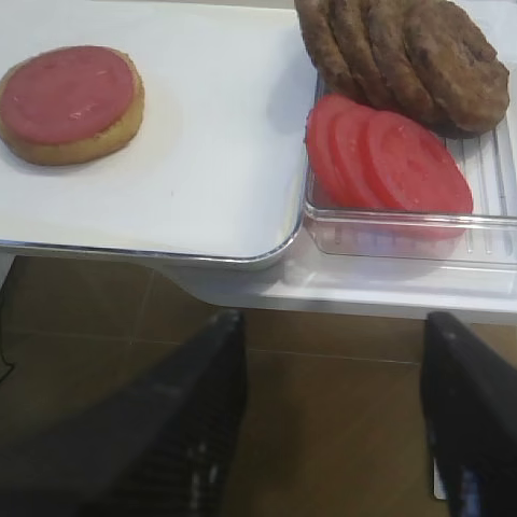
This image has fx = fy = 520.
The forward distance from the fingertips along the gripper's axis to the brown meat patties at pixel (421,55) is 0.21 m.
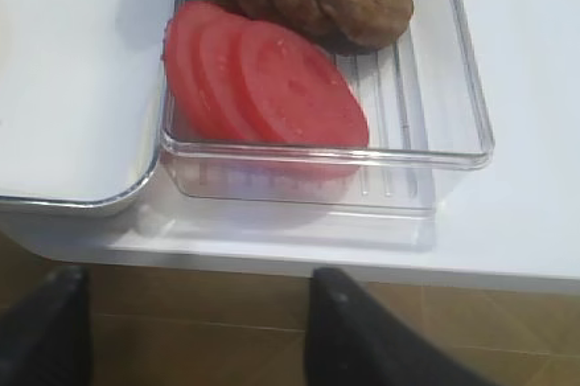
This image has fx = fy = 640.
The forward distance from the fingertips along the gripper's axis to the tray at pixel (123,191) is 0.15 m.
